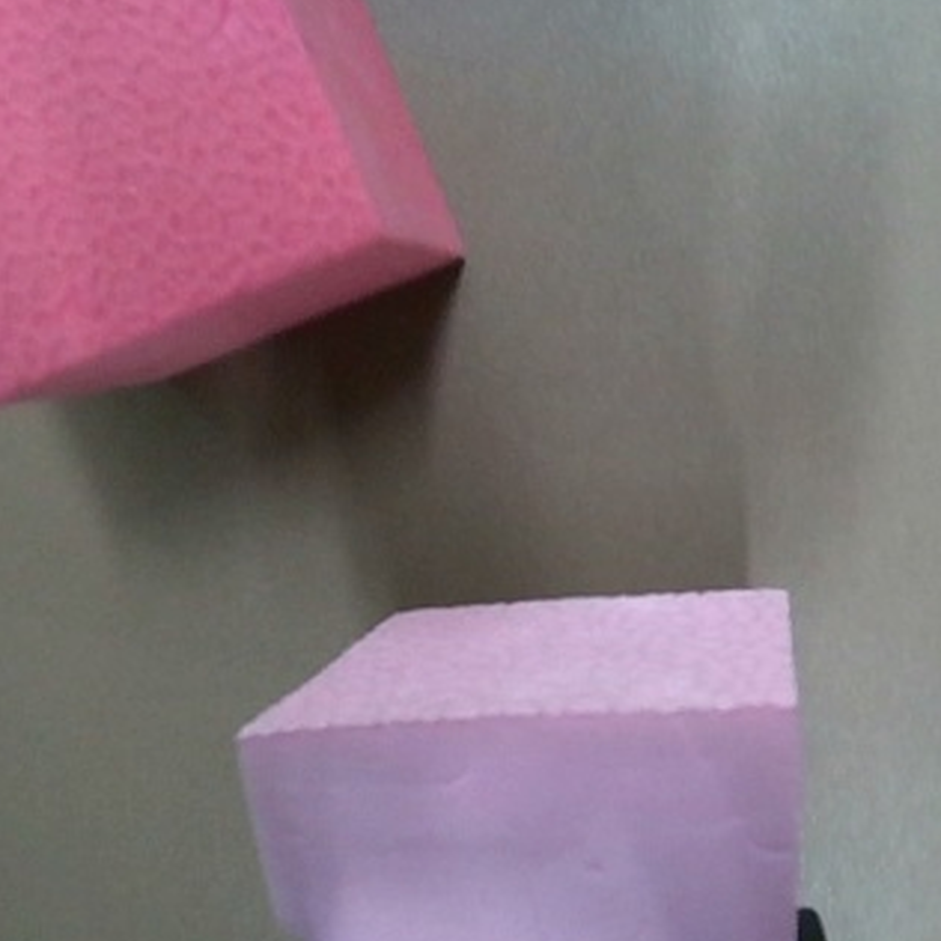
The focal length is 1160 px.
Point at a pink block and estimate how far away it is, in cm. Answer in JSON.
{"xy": [528, 808], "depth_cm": 12.2}
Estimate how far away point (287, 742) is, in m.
0.122
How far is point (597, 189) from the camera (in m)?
0.197
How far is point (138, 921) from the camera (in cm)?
22.6
